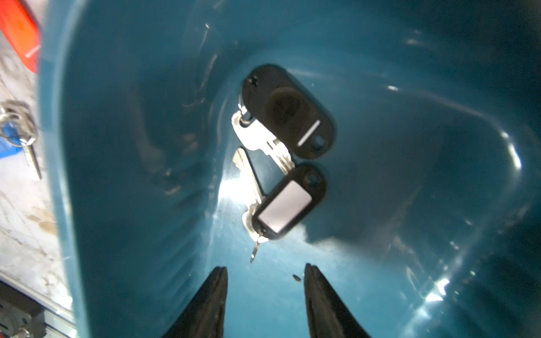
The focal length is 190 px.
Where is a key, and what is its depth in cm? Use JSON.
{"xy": [256, 137], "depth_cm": 9.6}
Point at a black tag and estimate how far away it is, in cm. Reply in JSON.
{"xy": [280, 103], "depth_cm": 8.4}
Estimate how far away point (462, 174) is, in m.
0.081
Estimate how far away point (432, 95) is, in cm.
7.4
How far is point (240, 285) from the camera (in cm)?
13.0
